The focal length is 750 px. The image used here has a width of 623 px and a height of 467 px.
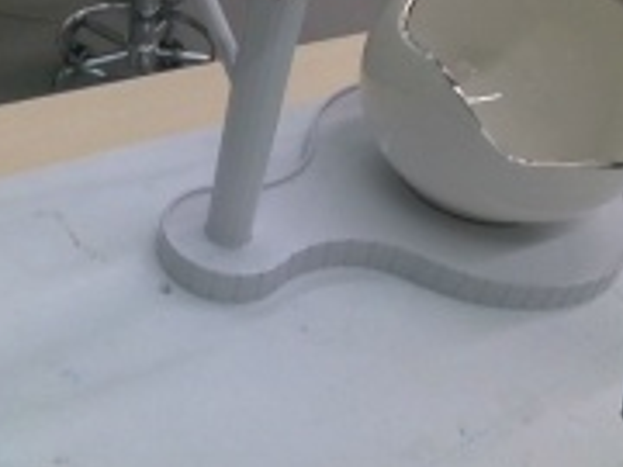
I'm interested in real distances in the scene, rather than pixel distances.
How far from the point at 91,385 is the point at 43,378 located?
0.058ft

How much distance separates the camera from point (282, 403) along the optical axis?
0.28m

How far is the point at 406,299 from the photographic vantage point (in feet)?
1.10

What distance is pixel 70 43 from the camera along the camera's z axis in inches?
57.98

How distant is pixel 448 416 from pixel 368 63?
15.6 centimetres

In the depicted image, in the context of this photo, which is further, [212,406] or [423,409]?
[423,409]

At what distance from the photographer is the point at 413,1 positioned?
1.104 feet

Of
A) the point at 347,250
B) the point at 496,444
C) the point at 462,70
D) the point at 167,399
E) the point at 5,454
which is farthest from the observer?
the point at 462,70

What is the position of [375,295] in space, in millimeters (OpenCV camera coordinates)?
(26, 27, 334)

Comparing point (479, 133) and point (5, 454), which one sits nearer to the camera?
point (5, 454)

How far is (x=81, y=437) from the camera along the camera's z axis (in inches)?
9.73

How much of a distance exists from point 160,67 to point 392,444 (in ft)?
4.12

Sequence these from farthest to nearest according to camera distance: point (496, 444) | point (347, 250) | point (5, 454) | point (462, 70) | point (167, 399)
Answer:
point (462, 70) → point (347, 250) → point (496, 444) → point (167, 399) → point (5, 454)

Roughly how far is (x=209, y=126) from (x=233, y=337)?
162 mm

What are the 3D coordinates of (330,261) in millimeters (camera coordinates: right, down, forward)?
(7, 12, 338)

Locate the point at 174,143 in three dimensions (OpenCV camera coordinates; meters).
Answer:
(-0.070, -0.046, 0.378)

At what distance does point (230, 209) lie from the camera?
0.996 feet

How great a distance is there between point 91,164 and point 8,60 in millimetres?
1310

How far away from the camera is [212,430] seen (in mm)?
263

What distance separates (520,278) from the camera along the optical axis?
0.34 m

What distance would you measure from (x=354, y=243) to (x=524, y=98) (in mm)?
127

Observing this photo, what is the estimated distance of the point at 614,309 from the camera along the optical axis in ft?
1.20
